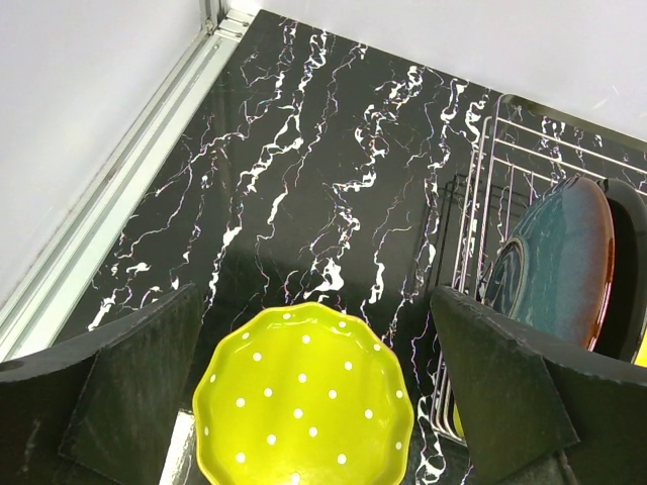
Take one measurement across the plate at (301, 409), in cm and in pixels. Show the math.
True size ≈ 19.3 cm
Edges: (194, 393), (406, 393)
Size in the image = 406 - 194 = 212 px
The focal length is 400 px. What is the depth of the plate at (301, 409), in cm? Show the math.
Distance = focal length × true size / size in the image = 400 × 19.3 / 212 = 36.4 cm
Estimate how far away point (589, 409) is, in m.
0.06
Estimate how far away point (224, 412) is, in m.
0.34
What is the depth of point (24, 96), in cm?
36.2
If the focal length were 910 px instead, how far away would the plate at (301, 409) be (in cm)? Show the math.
Distance = focal length × true size / size in the image = 910 × 19.3 / 212 = 82.8 cm
